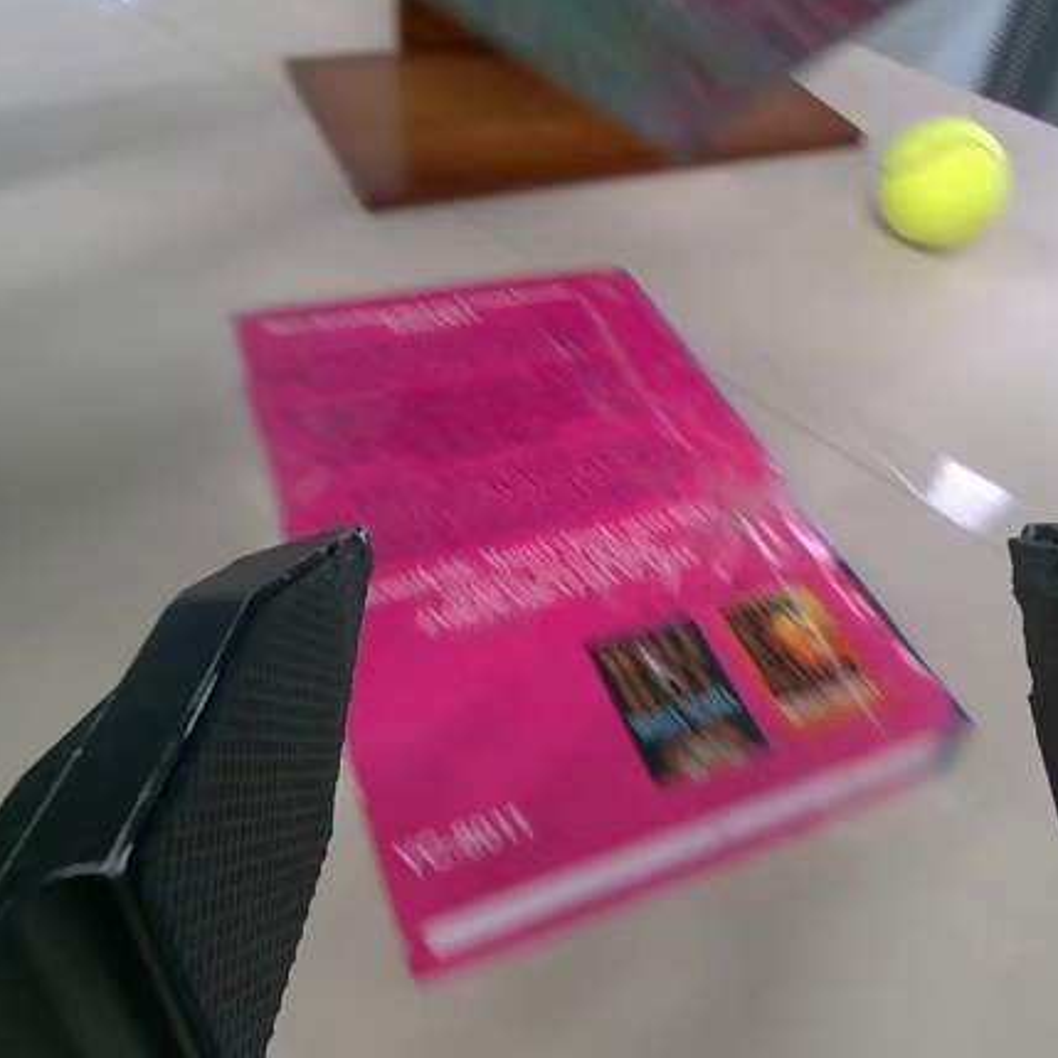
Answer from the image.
Can the hand, opened 15 cm, get around the tennis ball? Write 1 for yes and 0 for no.
=> 1
What's the z-distance of the tennis ball from the camera? Tell me briefly.
=> Looks like 44.4 cm.
